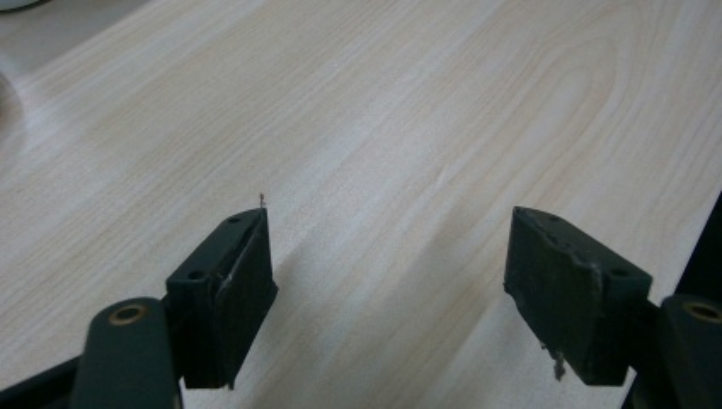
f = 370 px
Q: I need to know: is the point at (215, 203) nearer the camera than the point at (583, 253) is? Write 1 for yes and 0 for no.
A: 0
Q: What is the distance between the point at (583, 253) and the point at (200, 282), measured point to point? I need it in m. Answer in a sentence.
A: The point at (583, 253) and the point at (200, 282) are 0.070 m apart.
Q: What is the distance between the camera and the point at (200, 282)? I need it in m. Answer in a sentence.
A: The point at (200, 282) appears at a camera distance of 0.063 m.
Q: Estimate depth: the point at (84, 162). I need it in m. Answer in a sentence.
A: From the viewpoint of this photo, the point at (84, 162) is 0.129 m away.
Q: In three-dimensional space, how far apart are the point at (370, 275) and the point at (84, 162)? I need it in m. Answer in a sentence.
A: Taking depth into account, the point at (370, 275) and the point at (84, 162) are 0.107 m apart.
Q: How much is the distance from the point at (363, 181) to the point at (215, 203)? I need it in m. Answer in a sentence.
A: A straight line from the point at (363, 181) to the point at (215, 203) would be 0.051 m long.
